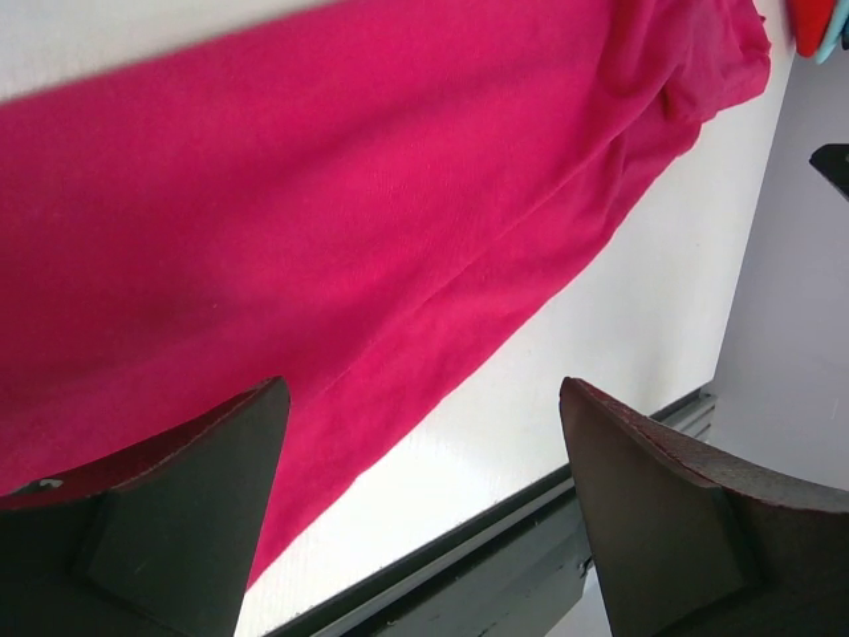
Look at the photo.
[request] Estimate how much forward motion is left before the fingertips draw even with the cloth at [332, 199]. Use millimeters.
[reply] 71 mm.
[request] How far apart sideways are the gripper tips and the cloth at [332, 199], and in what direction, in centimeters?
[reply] Left 2.9 cm.
